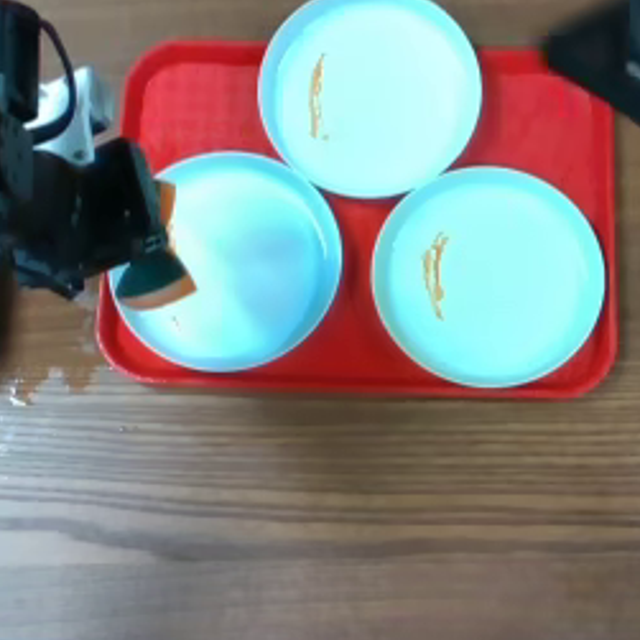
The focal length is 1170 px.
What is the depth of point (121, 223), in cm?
70.7
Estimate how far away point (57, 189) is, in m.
0.661
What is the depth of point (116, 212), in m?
0.709
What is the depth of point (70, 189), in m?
0.672
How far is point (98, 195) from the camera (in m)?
0.698
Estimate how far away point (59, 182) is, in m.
0.664
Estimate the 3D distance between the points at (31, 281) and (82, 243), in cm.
5.2
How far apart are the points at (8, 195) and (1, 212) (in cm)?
1.6
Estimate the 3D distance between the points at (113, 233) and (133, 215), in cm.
1.7
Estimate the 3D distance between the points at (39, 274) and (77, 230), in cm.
5.7
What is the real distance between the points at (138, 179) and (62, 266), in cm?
7.3
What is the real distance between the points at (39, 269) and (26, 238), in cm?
5.3
